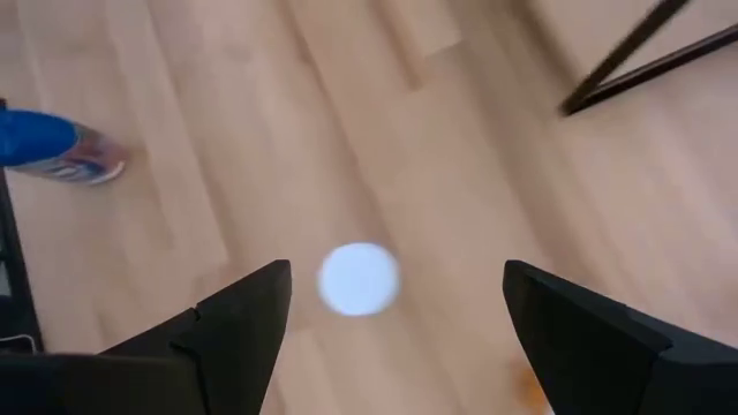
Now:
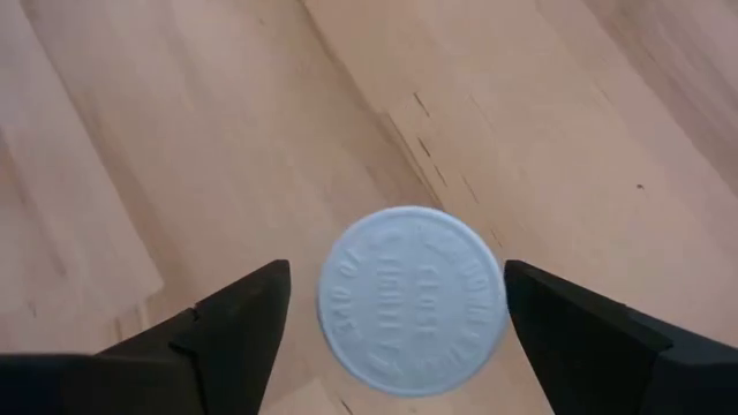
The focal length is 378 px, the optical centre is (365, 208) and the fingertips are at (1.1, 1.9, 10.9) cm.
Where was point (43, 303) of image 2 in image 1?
[156, 261]
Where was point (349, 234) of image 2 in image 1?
[337, 252]
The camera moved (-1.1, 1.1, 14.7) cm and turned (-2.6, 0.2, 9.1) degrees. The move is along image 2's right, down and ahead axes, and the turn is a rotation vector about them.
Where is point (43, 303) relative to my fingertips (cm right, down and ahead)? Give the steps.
In image 1: (156, 261)
Lens distortion: small
Corrected for the turn = (156, 261) rotated by (2.6, -0.2, -9.1) degrees = (165, 276)
Parallax in x = 165 - 43 = 122 px
Pixels from centre = 165 - 365 = -200 px
Depth = (focal length × move right - pixels from centre × move ahead) / parallax = (378 × (-1.1) - (-200) × 14.7) / 122 = (-415.8 - (-2940)) / 122 = 2524.2 / 122 = 20.7 cm
Right of the camera ≈ -17.9 cm
Down from the camera ≈ 5.3 cm
Offset = (right, down, depth) - fingertips = (-17.9, 5.3, 20.7) - (1.1, 1.9, 10.9) = (-19.0, 3.4, 9.8) cm
Between the fingers? no
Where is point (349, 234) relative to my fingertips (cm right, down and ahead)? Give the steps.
In image 1: (337, 252)
Lens distortion: small
Corrected for the turn = (337, 252) rotated by (2.6, -0.2, -9.1) degrees = (342, 239)
Parallax in x = 342 - 349 = -7 px, too small to triangulate
Depth by eye ≈ 8.9 cm
Right of the camera = (x - centre x) × depth / focal length = (349 - 365) × 8.9 / 378 = -0.4 cm
Down from the camera = (y - centre y) × depth / focal length = (234 - 208) × 8.9 / 378 = 0.6 cm
Offset = (right, down, depth) - fingertips = (-0.4, 0.6, 8.9) - (1.1, 1.9, 10.9) = (-1.5, -1.3, -2.0) cm
Between the fingers? no
